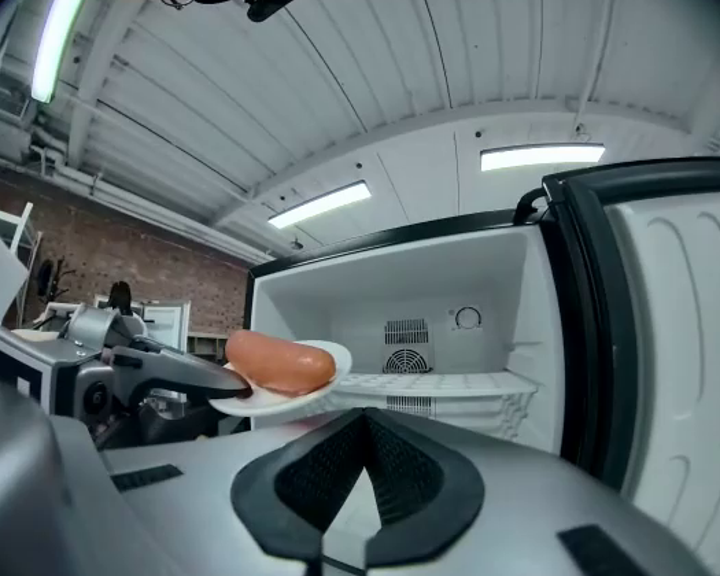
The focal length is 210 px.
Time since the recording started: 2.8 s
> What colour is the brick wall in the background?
Reddish brown
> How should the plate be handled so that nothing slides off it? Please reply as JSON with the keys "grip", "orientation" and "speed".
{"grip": "hold firmly by the rim", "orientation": "keep it level", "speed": "move slowly and smoothly"}
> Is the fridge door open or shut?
The fridge door is open.
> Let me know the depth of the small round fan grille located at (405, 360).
37 centimetres
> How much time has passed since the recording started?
2.8 seconds have passed since the recording started.
